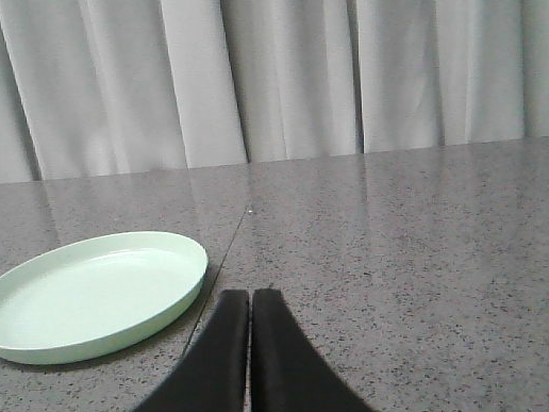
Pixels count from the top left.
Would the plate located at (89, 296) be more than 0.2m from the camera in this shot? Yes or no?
yes
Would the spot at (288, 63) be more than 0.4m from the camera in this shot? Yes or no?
yes
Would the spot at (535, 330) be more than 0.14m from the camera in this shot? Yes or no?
yes
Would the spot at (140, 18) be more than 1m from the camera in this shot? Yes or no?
no
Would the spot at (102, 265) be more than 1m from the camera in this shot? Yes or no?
no
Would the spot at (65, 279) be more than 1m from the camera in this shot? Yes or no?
no
